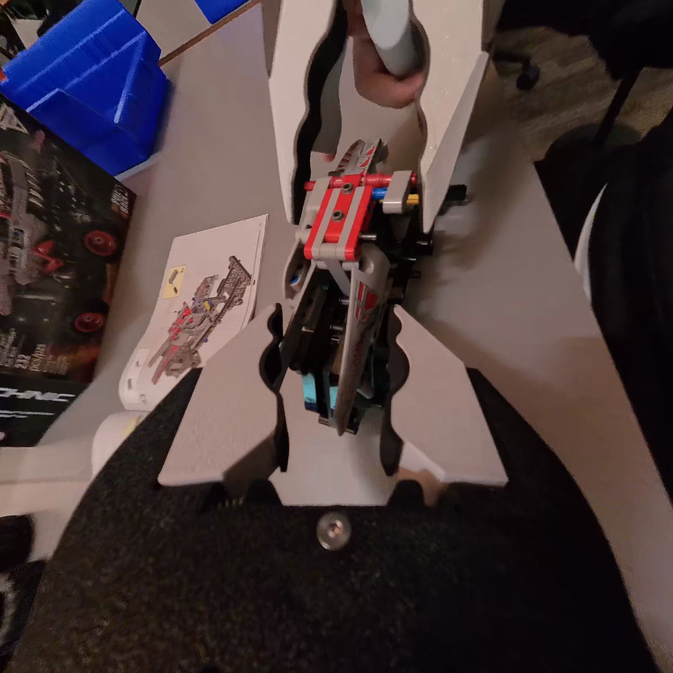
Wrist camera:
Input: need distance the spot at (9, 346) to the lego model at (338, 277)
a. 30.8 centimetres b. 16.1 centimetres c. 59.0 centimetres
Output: a. 30.8 centimetres
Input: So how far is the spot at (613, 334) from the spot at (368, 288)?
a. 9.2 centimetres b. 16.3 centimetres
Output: b. 16.3 centimetres
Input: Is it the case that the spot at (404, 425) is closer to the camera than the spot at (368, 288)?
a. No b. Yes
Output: b. Yes
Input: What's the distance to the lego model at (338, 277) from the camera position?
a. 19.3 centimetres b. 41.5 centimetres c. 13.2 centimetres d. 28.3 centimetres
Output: c. 13.2 centimetres
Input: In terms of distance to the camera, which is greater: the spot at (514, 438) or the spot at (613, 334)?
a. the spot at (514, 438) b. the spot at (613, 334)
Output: b. the spot at (613, 334)
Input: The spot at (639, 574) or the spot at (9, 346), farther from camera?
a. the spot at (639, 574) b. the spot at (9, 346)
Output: b. the spot at (9, 346)
